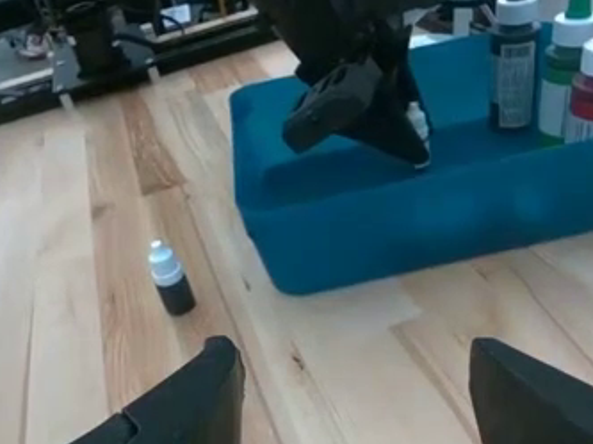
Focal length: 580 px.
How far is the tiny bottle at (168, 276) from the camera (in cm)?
35.7
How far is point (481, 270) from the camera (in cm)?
33.8
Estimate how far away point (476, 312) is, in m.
0.31
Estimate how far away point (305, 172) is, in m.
0.46
